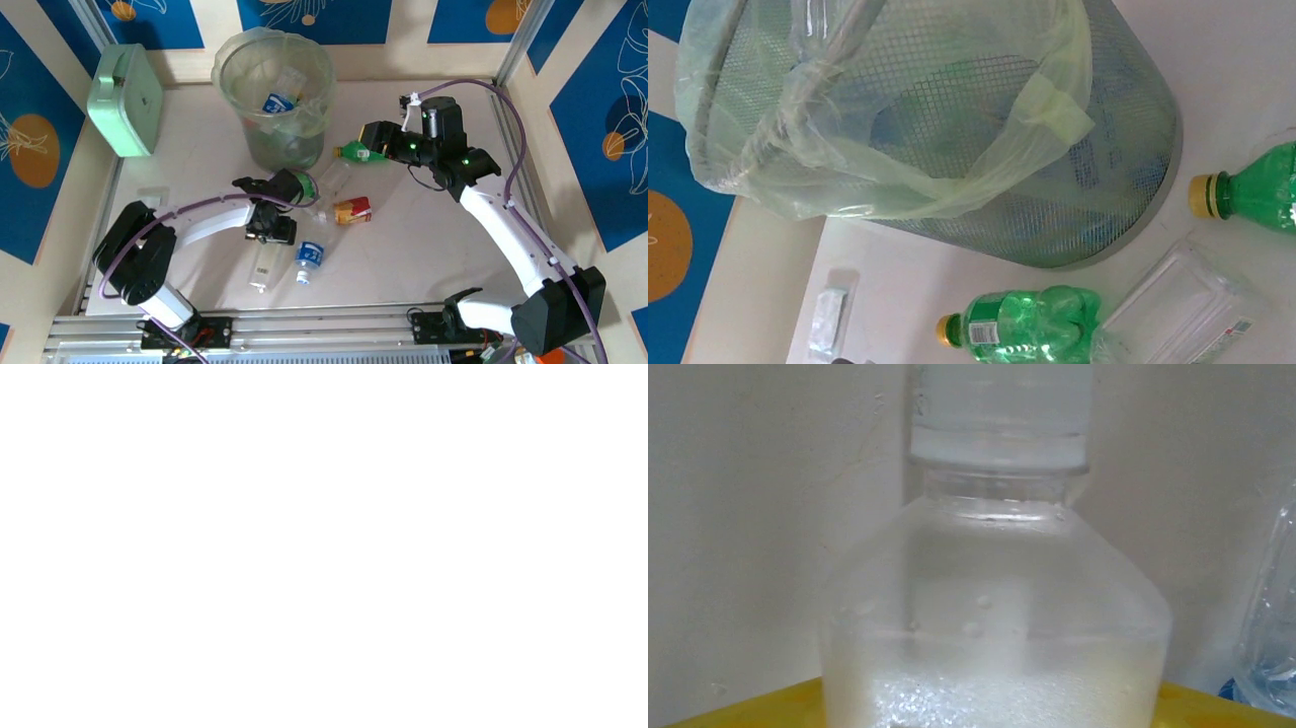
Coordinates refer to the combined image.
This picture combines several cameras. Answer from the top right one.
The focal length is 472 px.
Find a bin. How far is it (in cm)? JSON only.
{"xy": [959, 96], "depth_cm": 21.1}
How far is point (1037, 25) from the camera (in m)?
0.213
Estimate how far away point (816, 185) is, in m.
0.218
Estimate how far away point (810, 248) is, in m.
0.816
